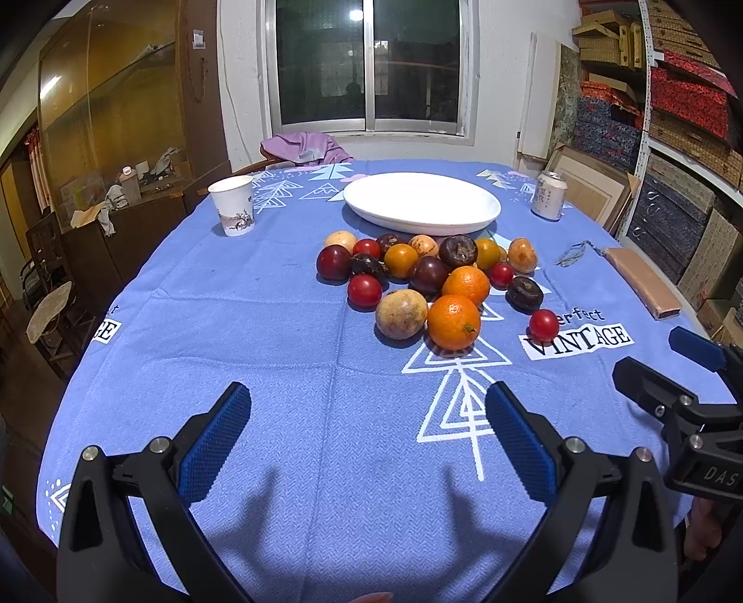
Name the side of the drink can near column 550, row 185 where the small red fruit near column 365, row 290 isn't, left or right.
right
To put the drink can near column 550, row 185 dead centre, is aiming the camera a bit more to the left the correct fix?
no
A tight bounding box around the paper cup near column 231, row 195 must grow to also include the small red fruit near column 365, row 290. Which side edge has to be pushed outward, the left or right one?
right
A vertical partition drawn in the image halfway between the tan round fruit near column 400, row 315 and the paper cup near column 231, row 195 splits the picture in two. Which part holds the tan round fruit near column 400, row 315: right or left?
right
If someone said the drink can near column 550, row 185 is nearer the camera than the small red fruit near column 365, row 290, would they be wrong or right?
wrong
